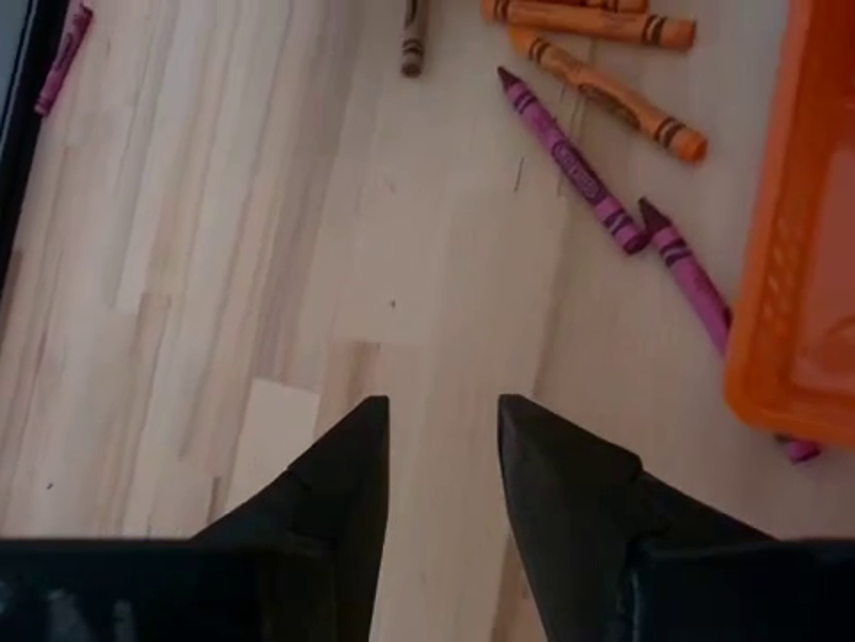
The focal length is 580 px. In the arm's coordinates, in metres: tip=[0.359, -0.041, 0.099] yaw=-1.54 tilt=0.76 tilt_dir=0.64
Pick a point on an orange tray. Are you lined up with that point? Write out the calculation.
Orange tray: at (846, 364)
Going straight down, the gripper lands at: (576, 448)
Error right in the image ≈ 0.078 m
Error up in the image ≈ 0.021 m
Image right, in the arm's axes = (cos(yaw), sin(yaw)) = (cos(-1.54), sin(-1.54)) = (0.031, -1.000)
Image up, in the arm's axes = (-sin(yaw), cos(yaw)) = (1.000, 0.031)
Move = error right × image right + error up × image up = 0.078 × (0.031, -1.000) + 0.021 × (1.000, 0.031) = (0.023, -0.077) m
Goal = tip + move = (0.359, -0.041) + (0.023, -0.077) = (0.382, -0.118) m
Distance to move = √(0.023² + (-0.077)²) = 0.080 m
Lined up (within 0.02 m)? 0.080 ≥ 0.02, so no
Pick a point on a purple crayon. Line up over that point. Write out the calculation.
Purple crayon: at (608, 211)
Going straight down, the gripper lands at: (576, 448)
Error right in the image ≈ 0.019 m
Error up in the image ≈ 0.077 m
Image right, in the arm's axes = (cos(yaw), sin(yaw)) = (cos(-1.54), sin(-1.54)) = (0.031, -1.000)
Image up, in the arm's axes = (-sin(yaw), cos(yaw)) = (1.000, 0.031)
Move = error right × image right + error up × image up = 0.019 × (0.031, -1.000) + 0.077 × (1.000, 0.031) = (0.078, -0.017) m
Goal = tip + move = (0.359, -0.041) + (0.078, -0.017) = (0.437, -0.058) m
Distance to move = √(0.078² + (-0.017)²) = 0.080 m
Lined up to begin with (within 0.02 m)? 0.080 ≥ 0.02, so no
